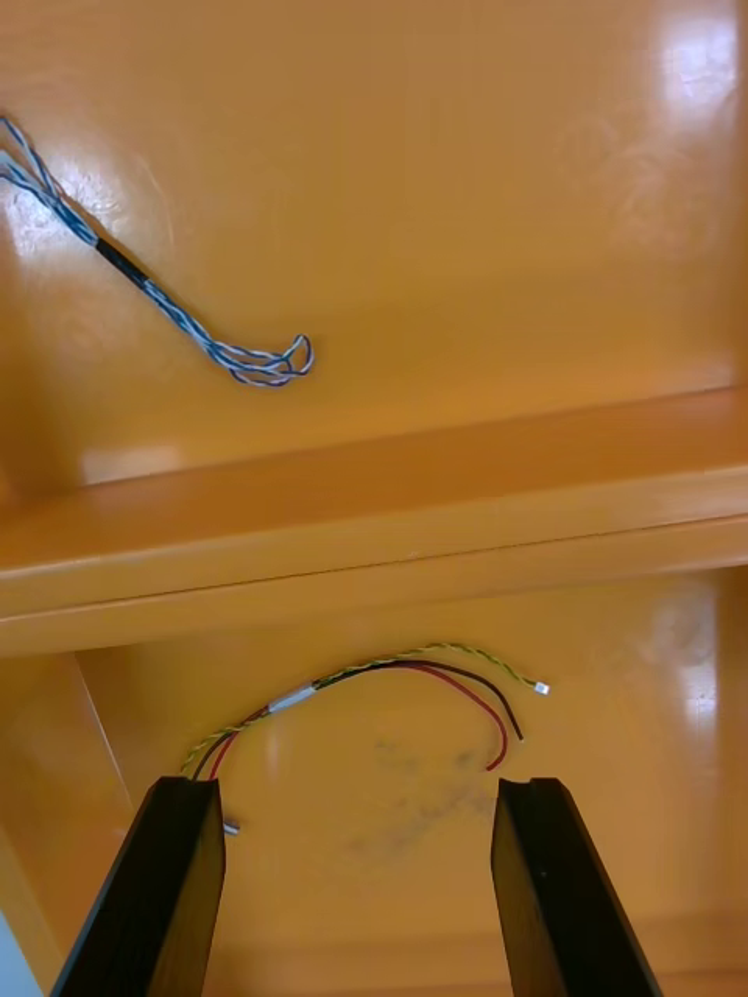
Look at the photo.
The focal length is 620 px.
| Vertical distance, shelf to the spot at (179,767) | 0 mm |
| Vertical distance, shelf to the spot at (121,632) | 63 mm |
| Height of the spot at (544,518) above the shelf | 63 mm |
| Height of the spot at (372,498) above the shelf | 49 mm |
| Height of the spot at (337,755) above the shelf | 0 mm |
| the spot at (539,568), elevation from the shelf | 63 mm |
